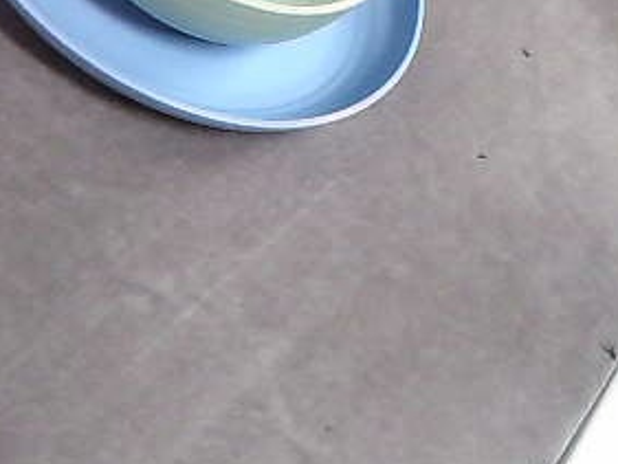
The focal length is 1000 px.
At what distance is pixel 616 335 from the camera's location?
17.47 inches

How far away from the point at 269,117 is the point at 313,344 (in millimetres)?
91

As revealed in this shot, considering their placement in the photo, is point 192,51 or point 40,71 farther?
point 192,51

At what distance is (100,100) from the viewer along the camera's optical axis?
0.376 m

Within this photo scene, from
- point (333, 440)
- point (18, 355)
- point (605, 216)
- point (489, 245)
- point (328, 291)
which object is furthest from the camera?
point (605, 216)

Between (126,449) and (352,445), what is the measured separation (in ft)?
0.272

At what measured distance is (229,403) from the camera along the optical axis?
0.344 meters

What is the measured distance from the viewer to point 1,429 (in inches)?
12.06

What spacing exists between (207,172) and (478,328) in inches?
5.04

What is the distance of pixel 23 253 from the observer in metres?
0.335

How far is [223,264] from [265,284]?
0.68 inches

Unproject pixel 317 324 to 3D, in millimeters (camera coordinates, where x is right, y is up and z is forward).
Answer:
(3, -35, 375)

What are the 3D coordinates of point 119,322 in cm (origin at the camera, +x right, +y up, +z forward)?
(-6.3, -3.0, 33.9)

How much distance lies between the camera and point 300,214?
39.5cm

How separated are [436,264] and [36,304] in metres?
0.165

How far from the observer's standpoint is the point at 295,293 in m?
0.377

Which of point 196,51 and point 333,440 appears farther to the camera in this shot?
point 196,51

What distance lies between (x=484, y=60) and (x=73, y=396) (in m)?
0.269

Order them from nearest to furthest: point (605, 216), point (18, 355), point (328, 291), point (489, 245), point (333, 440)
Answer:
point (18, 355), point (333, 440), point (328, 291), point (489, 245), point (605, 216)

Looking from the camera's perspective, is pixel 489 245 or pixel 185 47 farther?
pixel 489 245

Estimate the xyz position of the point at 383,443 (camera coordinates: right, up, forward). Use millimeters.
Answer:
(27, -78, 364)

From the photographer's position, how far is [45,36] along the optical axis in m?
0.355

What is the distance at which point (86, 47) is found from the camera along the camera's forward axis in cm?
37.7
